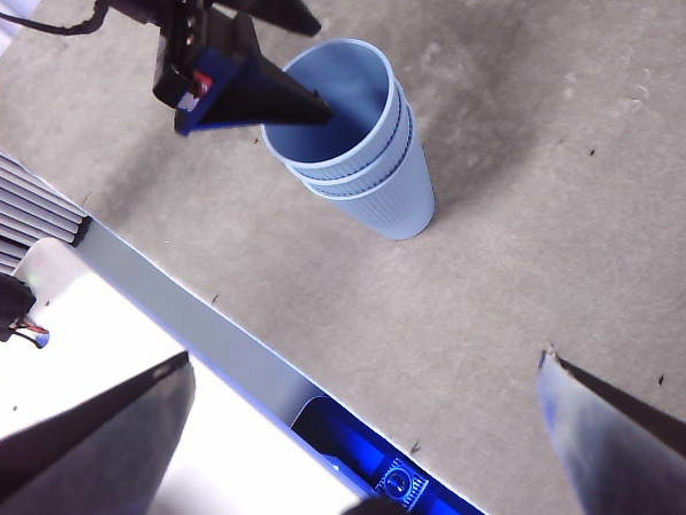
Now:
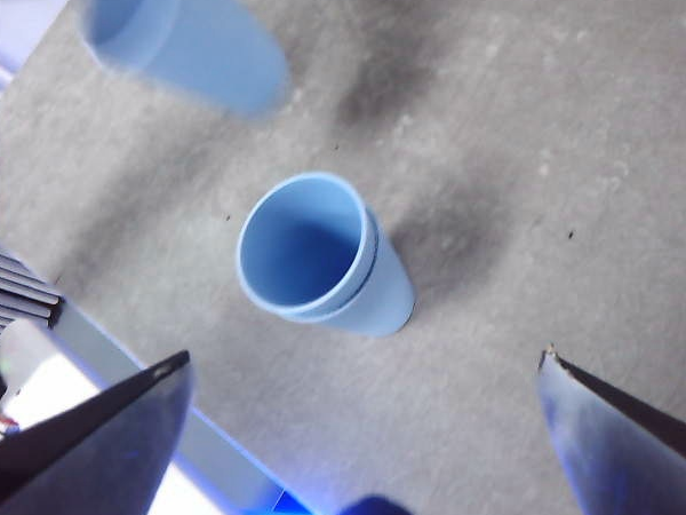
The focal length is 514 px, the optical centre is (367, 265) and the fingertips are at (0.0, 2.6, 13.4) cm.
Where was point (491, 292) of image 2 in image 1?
[514, 205]
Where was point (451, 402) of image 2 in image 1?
[472, 303]
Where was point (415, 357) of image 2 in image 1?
[439, 265]
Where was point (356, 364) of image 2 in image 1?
[382, 271]
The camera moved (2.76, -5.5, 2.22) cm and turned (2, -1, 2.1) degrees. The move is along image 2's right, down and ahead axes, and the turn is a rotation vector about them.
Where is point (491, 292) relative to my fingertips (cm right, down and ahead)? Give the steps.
Match in image 1: (514, 205)
Lens distortion: small
With the camera's turn undone = (514, 205) rotated by (-2, 1, -2.1) degrees = (521, 217)
Shift in y = 217 - 292 = -75 px
Pixels from centre = 217 - 265 = -48 px
Depth = (focal length * move down - pixels from centre * move ahead) / shift = (514 * (-5.5) - (-48) * 2.22) / (-75) = (-2827 - (-106.56)) / (-75) = -2720.44 / (-75) = 36.3 cm
Right of the camera = (x - centre x) * depth / focal length = (491 - 367) * 36.3 / 514 = 8.8 cm
Down from the camera = (y - centre y) * depth / focal length = (292 - 265) * 36.3 / 514 = 1.9 cm
Offset = (right, down, depth) - fingertips = (8.8, 1.9, 36.3) - (0.0, 2.6, 13.4) = (8.8, -0.7, 22.9) cm
Between the fingers? no
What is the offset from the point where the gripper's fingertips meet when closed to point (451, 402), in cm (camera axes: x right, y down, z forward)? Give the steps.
Match in image 1: (472, 303)
Lens distortion: small
With the camera's turn undone = (472, 303) rotated by (-2, 1, -2.1) degrees = (483, 317)
Shift in y = 317 - 402 = -85 px
Pixels from centre = 317 - 265 = 52 px
Depth = (focal length * move down - pixels from centre * move ahead) / shift = (514 * (-5.5) - 52 * 2.22) / (-85) = (-2827 - 115.44) / (-85) = -2942.44 / (-85) = 34.6 cm
Right of the camera = (x - centre x) * depth / focal length = (451 - 367) * 34.6 / 514 = 5.7 cm
Down from the camera = (y - centre y) * depth / focal length = (402 - 265) * 34.6 / 514 = 9.2 cm
Offset = (right, down, depth) - fingertips = (5.7, 9.2, 34.6) - (0.0, 2.6, 13.4) = (5.7, 6.6, 21.2) cm
Between the fingers? no
